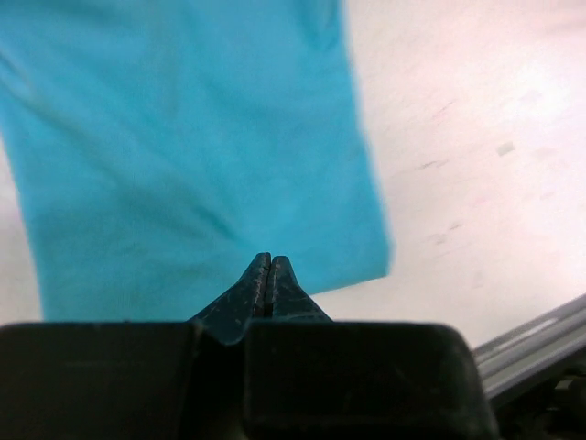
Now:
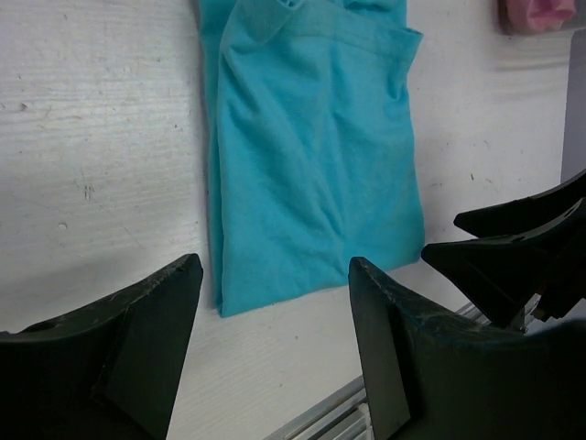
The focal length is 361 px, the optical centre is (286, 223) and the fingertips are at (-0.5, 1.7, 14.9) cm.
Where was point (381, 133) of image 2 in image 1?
[289, 97]
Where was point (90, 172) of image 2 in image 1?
out of view
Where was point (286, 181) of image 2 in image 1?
[115, 176]
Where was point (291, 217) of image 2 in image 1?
[148, 223]
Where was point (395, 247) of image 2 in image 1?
[339, 255]
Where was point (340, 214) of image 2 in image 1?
[233, 215]
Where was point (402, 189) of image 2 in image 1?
[343, 174]
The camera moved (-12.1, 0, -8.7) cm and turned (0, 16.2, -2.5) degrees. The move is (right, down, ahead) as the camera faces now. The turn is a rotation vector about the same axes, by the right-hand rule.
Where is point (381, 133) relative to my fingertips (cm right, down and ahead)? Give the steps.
In image 1: (289, 97)
Lens distortion: small
Without the rotation = (289, 97) rotated by (0, -16.2, 2.5) degrees = (190, 90)
Disparity in x = 190 - 381 = -191 px
Pixels from centre = 190 - 286 = -96 px
Depth = (focal length · move right - pixels from centre · move ahead) / disparity = (361 · (-12.1) - (-96) · (-8.7)) / (-191) = (-4368.1 - 835.2) / (-191) = -5203.3 / (-191) = 27.2 cm
Right of the camera = (x - centre x) · depth / focal length = (381 - 286) · 27.2 / 361 = 7.2 cm
Down from the camera = (y - centre y) · depth / focal length = (133 - 223) · 27.2 / 361 = -6.8 cm
From the fingertips = (right, down, depth) - fingertips = (7.2, -6.8, 27.2) - (-0.5, 1.7, 14.9) = (7.7, -8.5, 12.3) cm
Between the fingers? no
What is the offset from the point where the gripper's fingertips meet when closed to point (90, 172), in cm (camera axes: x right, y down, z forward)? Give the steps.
In image 1: out of view, so can't triangulate
Depth ≈ 17.9 cm
Right of the camera = (x - centre x) · depth / focal length = (90 - 286) · 17.9 / 361 = -9.7 cm
Down from the camera = (y - centre y) · depth / focal length = (172 - 223) · 17.9 / 361 = -2.5 cm
From the fingertips = (right, down, depth) - fingertips = (-9.7, -2.5, 17.9) - (-0.5, 1.7, 14.9) = (-9.2, -4.2, 3.0) cm
Between the fingers? no
